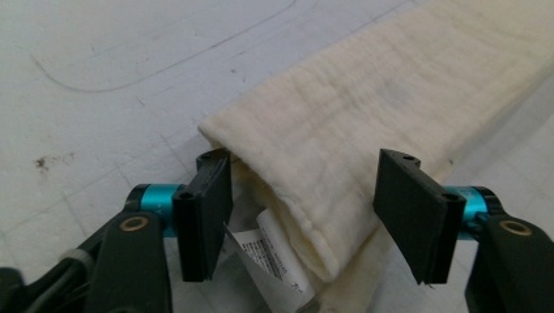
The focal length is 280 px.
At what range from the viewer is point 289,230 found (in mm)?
89

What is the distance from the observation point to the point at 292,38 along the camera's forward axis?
0.495 ft

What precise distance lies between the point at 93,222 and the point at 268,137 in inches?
2.69

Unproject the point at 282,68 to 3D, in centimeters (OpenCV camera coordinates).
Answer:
(0.3, -4.4, 14.0)

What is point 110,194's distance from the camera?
10.3 centimetres

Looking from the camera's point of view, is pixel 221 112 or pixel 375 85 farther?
pixel 375 85

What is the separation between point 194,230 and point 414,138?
88 millimetres

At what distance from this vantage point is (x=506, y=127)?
143mm

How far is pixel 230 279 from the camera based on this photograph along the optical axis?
96mm

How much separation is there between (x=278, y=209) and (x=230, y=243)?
2.0cm

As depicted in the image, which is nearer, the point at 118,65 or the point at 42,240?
the point at 42,240

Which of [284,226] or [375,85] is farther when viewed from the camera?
[375,85]

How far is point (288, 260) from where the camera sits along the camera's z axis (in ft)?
0.31

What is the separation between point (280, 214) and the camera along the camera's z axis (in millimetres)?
87

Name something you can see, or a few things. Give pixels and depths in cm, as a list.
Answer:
- white care label [272,257]: 9.6 cm

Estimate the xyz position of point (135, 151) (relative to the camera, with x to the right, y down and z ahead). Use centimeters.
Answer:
(-5.6, -0.2, 11.1)

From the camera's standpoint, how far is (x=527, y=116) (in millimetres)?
148
